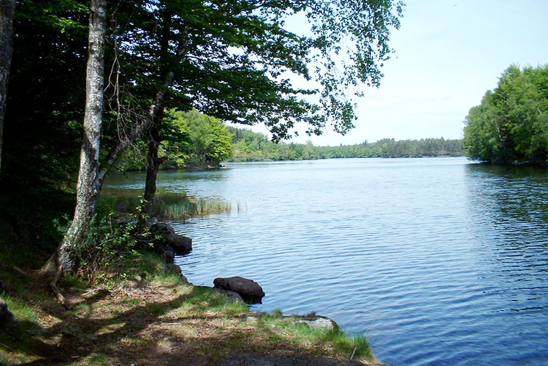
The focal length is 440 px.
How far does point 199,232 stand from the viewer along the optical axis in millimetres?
24328

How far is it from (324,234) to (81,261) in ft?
48.6

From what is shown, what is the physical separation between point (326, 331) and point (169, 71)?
858 centimetres

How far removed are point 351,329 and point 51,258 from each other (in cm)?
677

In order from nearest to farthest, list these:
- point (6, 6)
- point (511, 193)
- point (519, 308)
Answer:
point (6, 6) → point (519, 308) → point (511, 193)

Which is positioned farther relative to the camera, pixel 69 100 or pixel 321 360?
pixel 69 100

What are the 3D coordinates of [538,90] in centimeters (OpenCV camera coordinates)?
(4470, -1567, 7488)

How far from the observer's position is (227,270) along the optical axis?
15977mm

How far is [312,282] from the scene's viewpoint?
14391 millimetres

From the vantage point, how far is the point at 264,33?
13.5 metres

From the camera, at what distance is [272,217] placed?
28.8 meters

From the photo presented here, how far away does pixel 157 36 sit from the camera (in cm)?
1341

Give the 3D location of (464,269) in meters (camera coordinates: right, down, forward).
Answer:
(6.65, 3.01, 15.46)

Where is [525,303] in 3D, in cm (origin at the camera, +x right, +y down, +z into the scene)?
(685, 326, 1204)

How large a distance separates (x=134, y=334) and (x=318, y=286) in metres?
7.72

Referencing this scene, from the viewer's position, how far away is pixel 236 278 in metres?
12.7

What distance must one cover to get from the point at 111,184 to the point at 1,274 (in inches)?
1927

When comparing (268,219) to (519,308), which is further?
(268,219)

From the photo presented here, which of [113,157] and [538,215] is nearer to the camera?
[113,157]

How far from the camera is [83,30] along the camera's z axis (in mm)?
10977

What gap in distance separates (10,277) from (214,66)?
8.03 m

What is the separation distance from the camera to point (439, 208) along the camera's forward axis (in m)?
30.7

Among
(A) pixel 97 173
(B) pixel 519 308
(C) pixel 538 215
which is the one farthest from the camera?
(C) pixel 538 215
